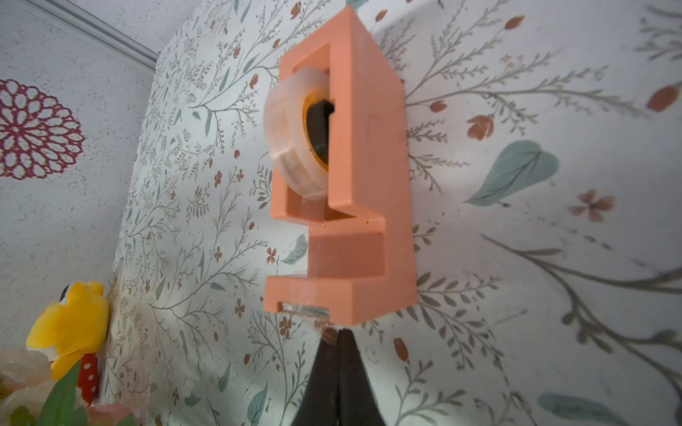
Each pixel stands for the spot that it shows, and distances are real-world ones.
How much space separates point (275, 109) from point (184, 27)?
556 millimetres

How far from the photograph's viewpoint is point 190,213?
0.293 meters

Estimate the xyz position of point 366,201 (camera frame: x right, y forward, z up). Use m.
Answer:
(0.010, 0.086, 0.002)

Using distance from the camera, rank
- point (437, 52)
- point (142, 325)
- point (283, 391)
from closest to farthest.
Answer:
point (437, 52)
point (283, 391)
point (142, 325)

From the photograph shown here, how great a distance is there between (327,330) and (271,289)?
0.026 m

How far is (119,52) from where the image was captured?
55.2cm

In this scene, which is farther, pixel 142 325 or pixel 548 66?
pixel 142 325

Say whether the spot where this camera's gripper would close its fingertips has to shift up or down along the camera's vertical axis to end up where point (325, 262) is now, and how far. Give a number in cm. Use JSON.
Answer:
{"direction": "up", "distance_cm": 2.7}

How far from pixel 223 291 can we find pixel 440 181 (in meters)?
0.205

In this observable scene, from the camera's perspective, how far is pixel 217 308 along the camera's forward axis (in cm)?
22.0

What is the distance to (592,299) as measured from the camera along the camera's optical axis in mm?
81

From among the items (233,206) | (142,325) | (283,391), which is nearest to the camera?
(283,391)

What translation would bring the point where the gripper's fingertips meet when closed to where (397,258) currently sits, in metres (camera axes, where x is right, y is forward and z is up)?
(0.025, 0.007, 0.031)

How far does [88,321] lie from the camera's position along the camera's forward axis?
15.34 inches

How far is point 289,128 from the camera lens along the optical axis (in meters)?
0.085

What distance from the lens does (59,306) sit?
0.367 metres

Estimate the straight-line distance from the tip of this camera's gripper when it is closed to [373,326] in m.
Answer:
0.036

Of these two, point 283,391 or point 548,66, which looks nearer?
point 548,66

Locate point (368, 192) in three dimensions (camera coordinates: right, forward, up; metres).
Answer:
(0.011, 0.088, 0.005)

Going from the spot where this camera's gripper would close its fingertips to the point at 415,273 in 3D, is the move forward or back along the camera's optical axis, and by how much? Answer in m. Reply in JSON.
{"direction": "forward", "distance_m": 0.021}

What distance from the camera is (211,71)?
33.5cm

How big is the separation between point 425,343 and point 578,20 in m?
0.142

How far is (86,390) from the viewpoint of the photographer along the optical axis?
1.245 ft

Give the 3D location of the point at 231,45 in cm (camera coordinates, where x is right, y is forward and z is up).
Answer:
(-14.0, 30.7, 19.7)

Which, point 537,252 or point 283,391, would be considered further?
point 283,391

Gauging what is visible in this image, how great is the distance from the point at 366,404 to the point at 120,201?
706mm

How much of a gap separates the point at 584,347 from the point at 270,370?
0.169 m
